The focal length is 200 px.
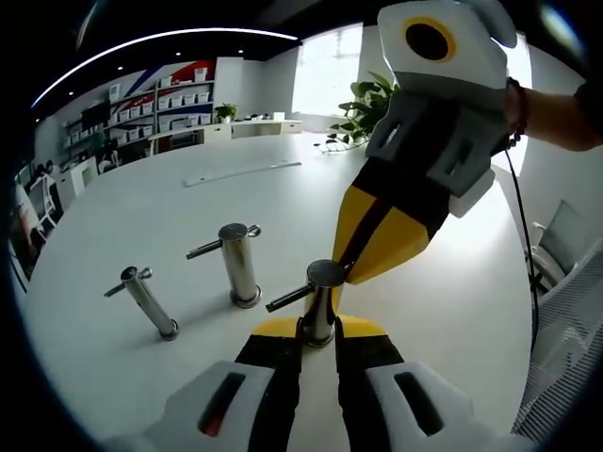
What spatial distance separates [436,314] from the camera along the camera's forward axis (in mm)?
146

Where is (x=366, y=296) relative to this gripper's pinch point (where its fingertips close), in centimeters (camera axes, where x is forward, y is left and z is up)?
(4.9, -4.3, 0.0)

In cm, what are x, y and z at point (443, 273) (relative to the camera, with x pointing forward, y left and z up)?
(19.3, -15.0, -5.1)

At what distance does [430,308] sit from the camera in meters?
0.152

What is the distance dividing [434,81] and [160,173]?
59.7cm

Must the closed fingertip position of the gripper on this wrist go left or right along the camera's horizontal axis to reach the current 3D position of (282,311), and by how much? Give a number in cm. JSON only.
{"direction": "left", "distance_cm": 2.9}

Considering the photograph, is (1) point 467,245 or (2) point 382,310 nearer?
(2) point 382,310

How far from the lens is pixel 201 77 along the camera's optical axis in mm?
3192

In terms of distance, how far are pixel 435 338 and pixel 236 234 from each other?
0.568 feet

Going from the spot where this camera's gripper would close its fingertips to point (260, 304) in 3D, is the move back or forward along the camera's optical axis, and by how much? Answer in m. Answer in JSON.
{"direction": "forward", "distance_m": 0.032}

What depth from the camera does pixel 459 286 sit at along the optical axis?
0.572ft

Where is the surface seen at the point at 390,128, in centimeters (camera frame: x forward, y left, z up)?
(10.7, -4.8, 6.3)

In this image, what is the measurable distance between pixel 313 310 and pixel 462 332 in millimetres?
145

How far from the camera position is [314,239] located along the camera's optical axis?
0.747 feet

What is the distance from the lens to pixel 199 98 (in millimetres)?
3478

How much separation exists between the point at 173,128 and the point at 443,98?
4646 millimetres

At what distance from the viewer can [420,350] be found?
11.7cm

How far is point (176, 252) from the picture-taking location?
182 mm

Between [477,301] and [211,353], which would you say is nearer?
[211,353]

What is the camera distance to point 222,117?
2.570 metres

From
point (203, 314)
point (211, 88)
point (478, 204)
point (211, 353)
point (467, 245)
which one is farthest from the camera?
point (211, 88)

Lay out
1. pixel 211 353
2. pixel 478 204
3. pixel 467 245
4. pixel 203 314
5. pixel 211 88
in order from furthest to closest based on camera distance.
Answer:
pixel 211 88 > pixel 478 204 > pixel 467 245 > pixel 203 314 > pixel 211 353

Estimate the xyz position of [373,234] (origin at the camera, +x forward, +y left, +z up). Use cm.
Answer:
(9.7, -3.0, -0.2)

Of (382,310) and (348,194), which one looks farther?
(382,310)

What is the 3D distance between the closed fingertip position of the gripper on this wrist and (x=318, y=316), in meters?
0.014

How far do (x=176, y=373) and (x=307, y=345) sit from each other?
0.321 feet

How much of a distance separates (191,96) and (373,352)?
18.026ft
